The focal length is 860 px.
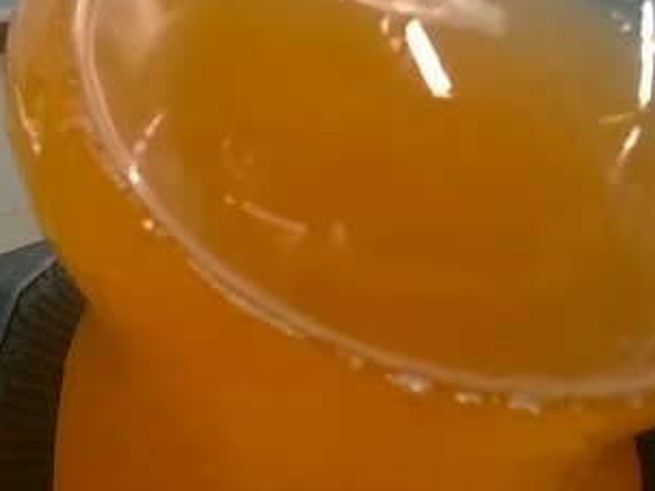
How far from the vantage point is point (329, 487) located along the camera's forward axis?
0.214ft

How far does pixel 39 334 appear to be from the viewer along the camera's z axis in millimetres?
73

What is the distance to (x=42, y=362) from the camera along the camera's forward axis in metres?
0.07

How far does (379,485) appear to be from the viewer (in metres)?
0.07
